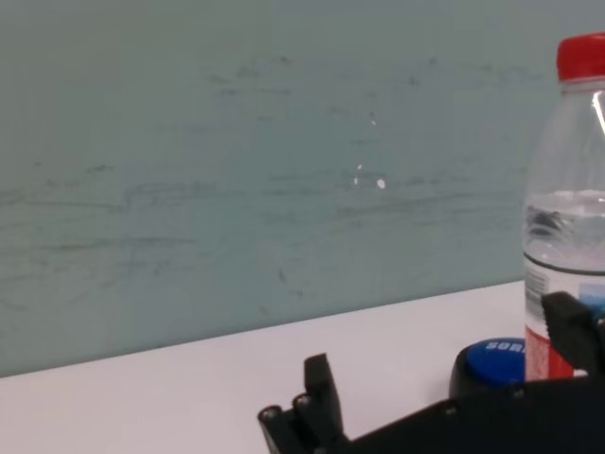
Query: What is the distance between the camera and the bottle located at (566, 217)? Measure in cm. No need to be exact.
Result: 25 centimeters
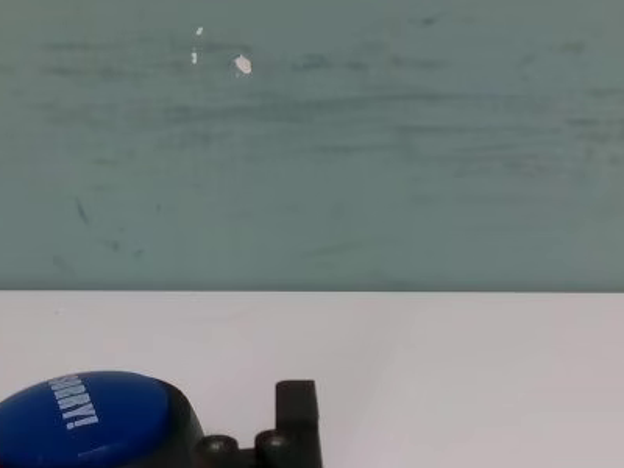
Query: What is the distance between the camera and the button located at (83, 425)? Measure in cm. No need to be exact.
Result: 30 centimeters
